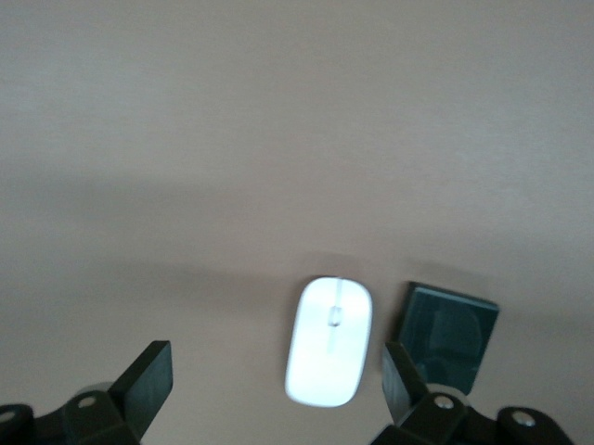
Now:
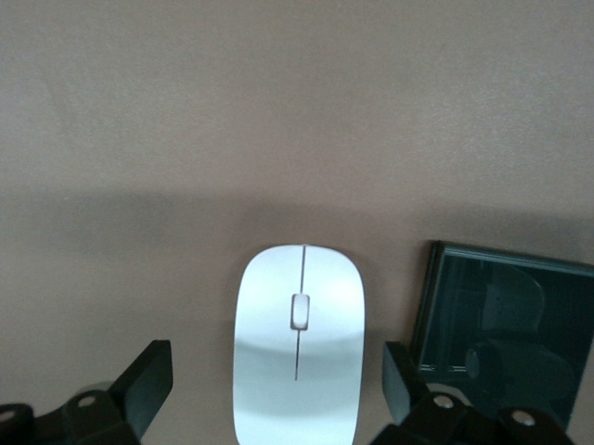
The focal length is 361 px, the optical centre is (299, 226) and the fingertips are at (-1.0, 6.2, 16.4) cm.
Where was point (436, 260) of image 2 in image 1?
[410, 294]
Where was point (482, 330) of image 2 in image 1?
[429, 349]
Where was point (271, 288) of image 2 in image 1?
[320, 301]
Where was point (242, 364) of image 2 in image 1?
[298, 342]
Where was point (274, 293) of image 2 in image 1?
[320, 304]
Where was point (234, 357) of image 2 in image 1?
[293, 338]
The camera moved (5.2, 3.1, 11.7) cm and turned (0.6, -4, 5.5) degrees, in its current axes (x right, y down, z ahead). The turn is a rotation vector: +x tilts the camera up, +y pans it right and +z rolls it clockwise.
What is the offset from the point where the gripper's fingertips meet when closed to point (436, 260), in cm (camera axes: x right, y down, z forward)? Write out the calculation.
In image 1: (410, 294)
Lens distortion: small
With the camera's turn undone = (410, 294) rotated by (-0.6, 4, -5.5) degrees = (445, 287)
Disparity in y = 287 - 260 = 27 px
Pixels from centre = 287 - 226 = 61 px
Depth = (focal length · move down - pixels from centre · move ahead) / disparity = (361 · 3.1 - 61 · 11.7) / 27 = (1119.1 - 713.7) / 27 = 405.4 / 27 = 15.0 cm
Right of the camera = (x - centre x) · depth / focal length = (436 - 299) · 15.0 / 361 = 5.7 cm
Down from the camera = (y - centre y) · depth / focal length = (260 - 226) · 15.0 / 361 = 1.4 cm
Offset = (right, down, depth) - fingertips = (5.7, 1.4, 15.0) - (-1.0, 6.2, 16.4) = (6.7, -4.8, -1.4) cm
Between the fingers? no
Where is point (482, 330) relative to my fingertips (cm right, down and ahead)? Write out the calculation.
In image 1: (429, 349)
Lens distortion: too large to triangulate
Depth ≈ 15.4 cm
Right of the camera = (x - centre x) · depth / focal length = (482 - 299) · 15.4 / 361 = 7.8 cm
Down from the camera = (y - centre y) · depth / focal length = (330 - 226) · 15.4 / 361 = 4.4 cm
Offset = (right, down, depth) - fingertips = (7.8, 4.4, 15.4) - (-1.0, 6.2, 16.4) = (8.8, -1.8, -1.0) cm
Between the fingers? no
